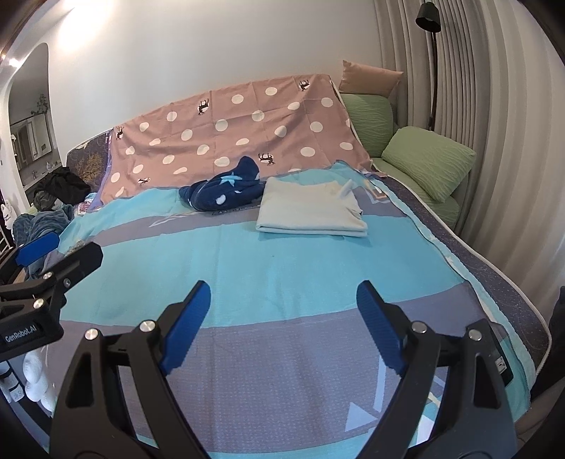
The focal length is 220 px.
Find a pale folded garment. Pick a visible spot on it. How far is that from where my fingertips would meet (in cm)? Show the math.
Where the fingertips would meet: at (285, 284), depth ≈ 12.9 cm
Pale folded garment: at (311, 212), depth ≈ 45.5 cm
Forward = object depth - fingertip depth = 45.5 - 12.9 = 32.6 cm
Right of the fingertips ≈ 5.8 cm
Down from the fingertips ≈ -6.2 cm
Total distance = sqrt(forward^2 + right^2 + down^2) = sqrt(32.6^2 + 5.8^2 + (-6.2)^2) = 33.7 cm
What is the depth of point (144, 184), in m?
0.830
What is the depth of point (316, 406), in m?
0.164
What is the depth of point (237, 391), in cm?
18.1
